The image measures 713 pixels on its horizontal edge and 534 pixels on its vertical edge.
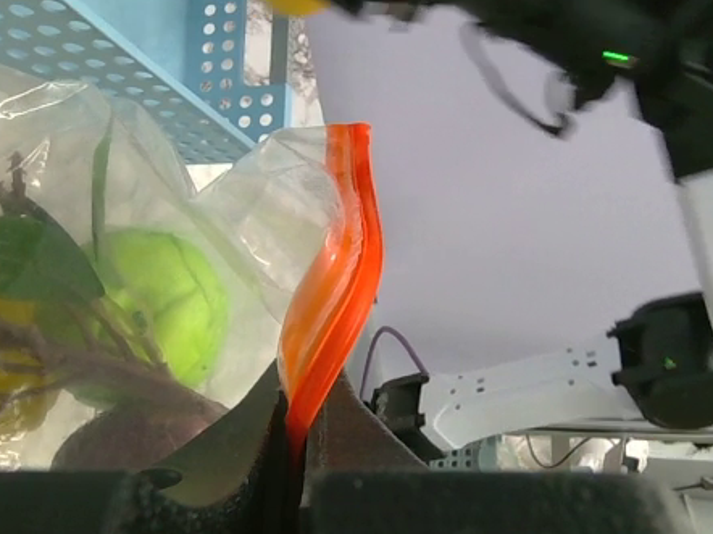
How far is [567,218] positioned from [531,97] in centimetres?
16.9

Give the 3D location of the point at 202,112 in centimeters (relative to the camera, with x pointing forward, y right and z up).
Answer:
(32.2, -7.9, 7.9)

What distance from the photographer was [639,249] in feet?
2.728

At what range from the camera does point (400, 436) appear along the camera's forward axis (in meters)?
0.626

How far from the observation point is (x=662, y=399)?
1.555ft

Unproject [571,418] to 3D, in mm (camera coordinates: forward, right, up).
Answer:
(543, 184, -130)

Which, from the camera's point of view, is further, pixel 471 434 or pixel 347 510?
pixel 471 434

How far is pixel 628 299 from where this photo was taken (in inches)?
34.55

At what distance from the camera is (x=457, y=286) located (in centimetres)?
92.0

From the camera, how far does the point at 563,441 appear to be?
3.441 feet

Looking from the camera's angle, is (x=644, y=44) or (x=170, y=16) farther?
(x=170, y=16)

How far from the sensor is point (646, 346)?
1.624ft

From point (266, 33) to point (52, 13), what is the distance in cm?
21.7

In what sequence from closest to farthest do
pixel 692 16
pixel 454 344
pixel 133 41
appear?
pixel 692 16 → pixel 133 41 → pixel 454 344

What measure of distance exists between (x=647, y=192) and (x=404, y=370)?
446mm

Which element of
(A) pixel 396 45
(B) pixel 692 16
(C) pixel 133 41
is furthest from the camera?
(A) pixel 396 45

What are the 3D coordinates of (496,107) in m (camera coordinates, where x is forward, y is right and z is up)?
(0.770, 0.167, 0.192)

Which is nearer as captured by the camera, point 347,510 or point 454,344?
point 347,510

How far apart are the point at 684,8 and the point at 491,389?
0.371 m

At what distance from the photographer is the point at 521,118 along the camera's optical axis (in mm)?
772

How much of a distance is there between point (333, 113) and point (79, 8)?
0.582 metres

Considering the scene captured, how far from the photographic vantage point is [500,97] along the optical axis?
0.763m

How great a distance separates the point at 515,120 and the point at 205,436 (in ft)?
2.444
